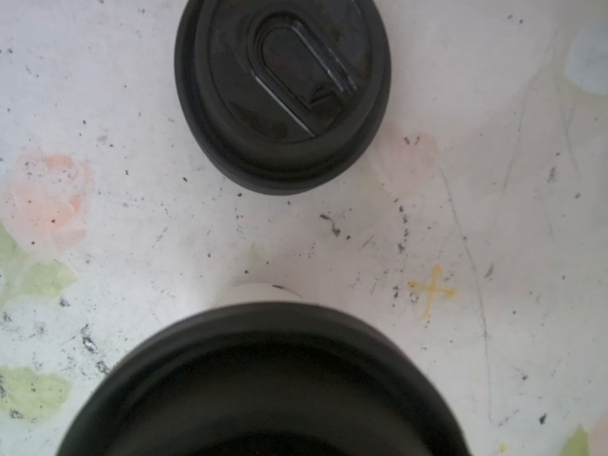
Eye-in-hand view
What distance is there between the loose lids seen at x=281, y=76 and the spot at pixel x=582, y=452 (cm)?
roughly 24.8 cm
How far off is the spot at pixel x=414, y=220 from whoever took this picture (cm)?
roughly 18.2 cm
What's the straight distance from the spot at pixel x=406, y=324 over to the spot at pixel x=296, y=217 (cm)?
roughly 7.9 cm
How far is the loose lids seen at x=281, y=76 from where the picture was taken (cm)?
roughly 13.3 cm
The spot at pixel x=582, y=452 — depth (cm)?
roughly 19.9 cm
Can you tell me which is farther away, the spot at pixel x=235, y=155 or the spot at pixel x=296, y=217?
the spot at pixel x=296, y=217
